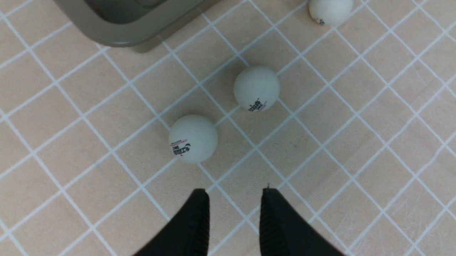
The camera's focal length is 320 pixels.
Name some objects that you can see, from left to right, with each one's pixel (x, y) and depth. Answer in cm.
1. white ping pong ball: [192, 139]; 24.3 cm
2. white ping pong ball: [256, 88]; 26.0 cm

